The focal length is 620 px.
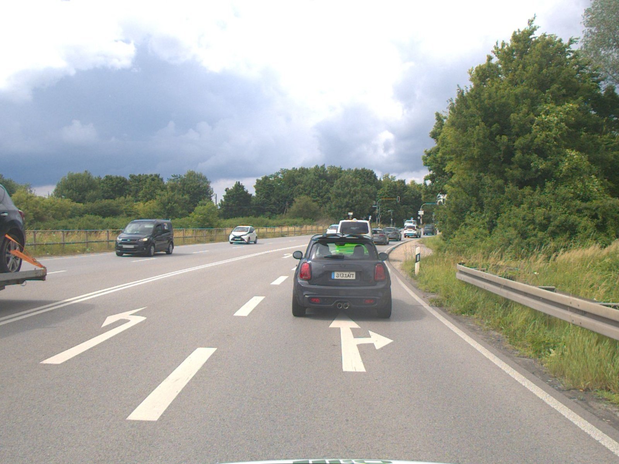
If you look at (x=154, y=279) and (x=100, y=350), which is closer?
(x=100, y=350)

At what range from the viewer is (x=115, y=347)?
7945 mm

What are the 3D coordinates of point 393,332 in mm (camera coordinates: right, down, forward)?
(1262, 1451, 9434)

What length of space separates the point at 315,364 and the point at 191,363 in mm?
1415

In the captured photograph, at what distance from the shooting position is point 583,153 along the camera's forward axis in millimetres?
28440

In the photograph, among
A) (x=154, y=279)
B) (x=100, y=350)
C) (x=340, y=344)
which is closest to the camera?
(x=100, y=350)

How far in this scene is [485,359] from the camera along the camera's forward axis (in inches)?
296

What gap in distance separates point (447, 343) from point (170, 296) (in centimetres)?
710

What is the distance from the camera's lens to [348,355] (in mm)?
7655

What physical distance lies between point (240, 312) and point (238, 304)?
4.12ft

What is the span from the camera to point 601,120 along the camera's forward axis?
3484 cm

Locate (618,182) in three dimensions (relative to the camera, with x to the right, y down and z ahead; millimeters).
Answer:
(15323, -2331, 30960)

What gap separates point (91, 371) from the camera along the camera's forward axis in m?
6.59

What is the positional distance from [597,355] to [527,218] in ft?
62.0

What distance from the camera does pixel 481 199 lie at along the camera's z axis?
92.8 feet

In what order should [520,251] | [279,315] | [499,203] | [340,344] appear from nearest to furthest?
[340,344] → [279,315] → [520,251] → [499,203]

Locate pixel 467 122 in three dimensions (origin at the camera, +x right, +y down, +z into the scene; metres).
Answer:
(7.54, -4.97, 29.73)

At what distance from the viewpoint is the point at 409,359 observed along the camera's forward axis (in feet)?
24.7

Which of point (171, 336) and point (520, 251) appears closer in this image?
point (171, 336)

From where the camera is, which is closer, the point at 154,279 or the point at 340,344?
the point at 340,344

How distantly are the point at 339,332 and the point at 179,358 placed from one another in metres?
2.91

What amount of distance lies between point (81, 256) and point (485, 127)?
1984 centimetres

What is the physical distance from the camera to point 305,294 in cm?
1020
